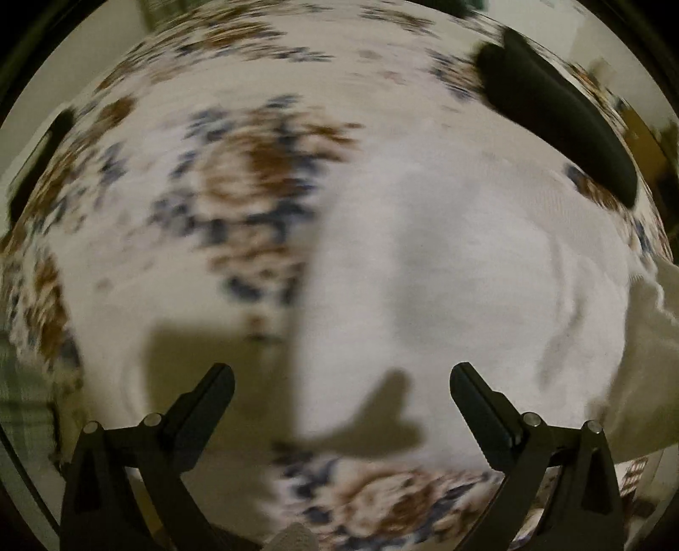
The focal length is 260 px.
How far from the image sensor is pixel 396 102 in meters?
0.208

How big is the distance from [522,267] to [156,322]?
278 millimetres

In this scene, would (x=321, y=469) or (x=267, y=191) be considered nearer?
(x=321, y=469)

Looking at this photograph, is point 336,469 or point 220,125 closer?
point 336,469

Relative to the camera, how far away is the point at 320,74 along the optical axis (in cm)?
22.0

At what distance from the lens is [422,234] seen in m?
0.163

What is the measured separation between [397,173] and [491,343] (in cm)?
13.7

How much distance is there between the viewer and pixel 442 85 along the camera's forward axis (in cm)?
22.6

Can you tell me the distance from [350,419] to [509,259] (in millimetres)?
157

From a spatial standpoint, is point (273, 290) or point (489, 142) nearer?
point (273, 290)

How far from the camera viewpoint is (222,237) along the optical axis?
16.7cm

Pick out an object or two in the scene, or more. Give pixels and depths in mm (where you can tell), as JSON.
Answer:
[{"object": "black sock", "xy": [559, 123]}, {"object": "white knit garment", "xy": [467, 271], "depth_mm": 158}]

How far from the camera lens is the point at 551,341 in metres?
0.148

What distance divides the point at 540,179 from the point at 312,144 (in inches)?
8.94

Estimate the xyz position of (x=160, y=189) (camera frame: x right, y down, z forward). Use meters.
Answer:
(-0.156, -0.086, 0.170)

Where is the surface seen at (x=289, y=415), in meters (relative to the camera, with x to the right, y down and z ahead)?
(-0.032, 0.078, 0.144)

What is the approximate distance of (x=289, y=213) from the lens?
0.562 feet

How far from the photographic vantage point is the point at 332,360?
148 millimetres
